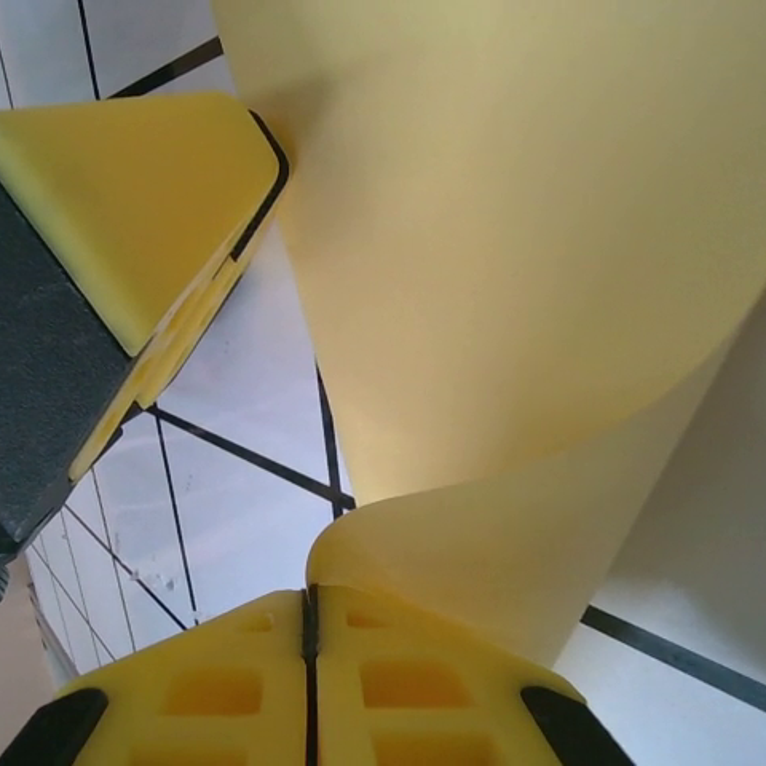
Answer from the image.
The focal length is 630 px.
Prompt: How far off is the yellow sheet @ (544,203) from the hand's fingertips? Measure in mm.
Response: 68

